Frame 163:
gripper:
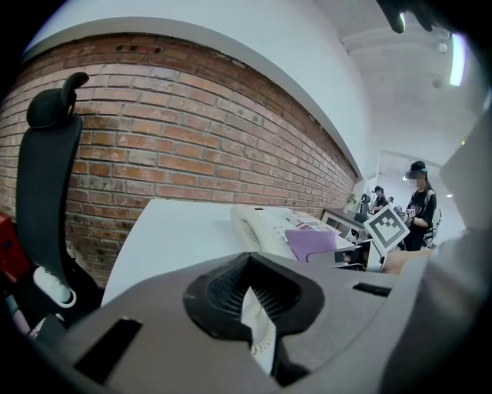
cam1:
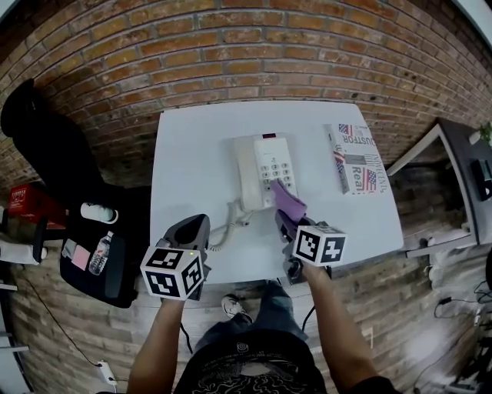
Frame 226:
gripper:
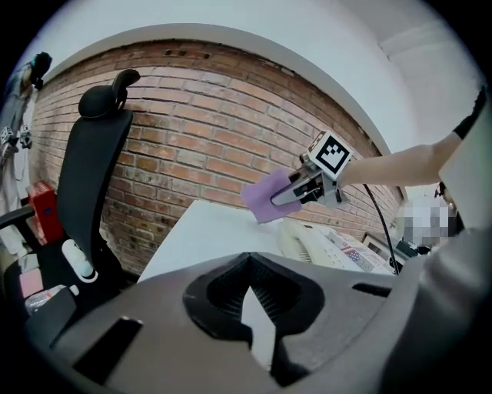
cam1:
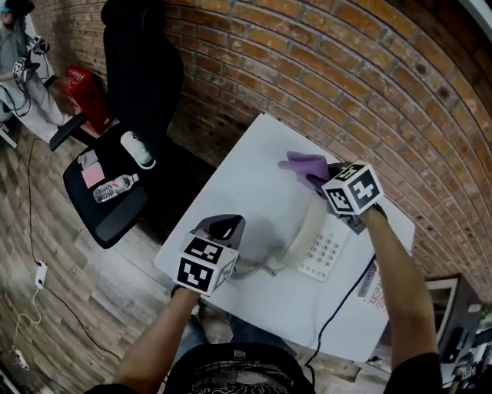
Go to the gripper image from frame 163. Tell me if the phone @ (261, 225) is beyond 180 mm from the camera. yes
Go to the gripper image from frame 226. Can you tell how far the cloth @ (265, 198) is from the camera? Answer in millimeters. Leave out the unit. 272
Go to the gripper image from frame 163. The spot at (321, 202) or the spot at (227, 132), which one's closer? spot at (227, 132)
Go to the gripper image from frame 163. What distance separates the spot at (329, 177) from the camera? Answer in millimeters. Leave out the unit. 1078
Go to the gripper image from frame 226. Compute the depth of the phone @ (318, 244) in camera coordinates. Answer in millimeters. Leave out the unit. 212
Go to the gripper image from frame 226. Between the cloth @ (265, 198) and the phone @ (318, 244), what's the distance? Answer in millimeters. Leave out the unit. 155
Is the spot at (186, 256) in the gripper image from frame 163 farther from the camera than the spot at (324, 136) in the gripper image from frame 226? yes
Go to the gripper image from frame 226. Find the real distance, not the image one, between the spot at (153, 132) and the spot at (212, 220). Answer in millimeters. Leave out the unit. 432
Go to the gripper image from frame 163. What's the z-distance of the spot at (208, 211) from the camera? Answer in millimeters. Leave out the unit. 450
